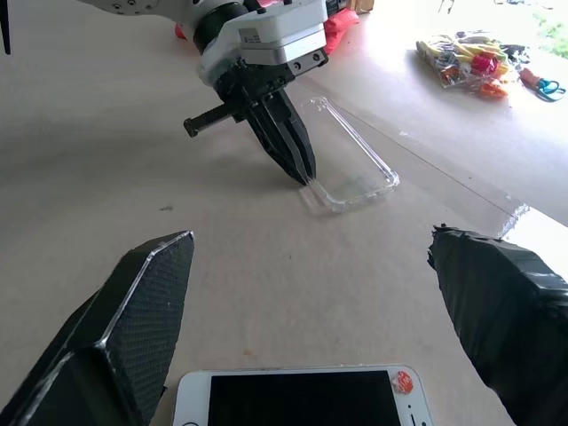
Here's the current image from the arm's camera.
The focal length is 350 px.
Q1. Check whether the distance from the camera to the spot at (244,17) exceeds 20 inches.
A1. No

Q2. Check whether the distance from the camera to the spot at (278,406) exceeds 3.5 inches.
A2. Yes

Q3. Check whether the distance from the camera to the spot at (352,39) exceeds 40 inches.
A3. No

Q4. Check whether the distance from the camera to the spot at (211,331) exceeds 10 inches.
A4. No

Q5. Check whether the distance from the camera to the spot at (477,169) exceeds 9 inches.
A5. Yes

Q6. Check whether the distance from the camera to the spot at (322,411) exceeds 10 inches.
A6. No

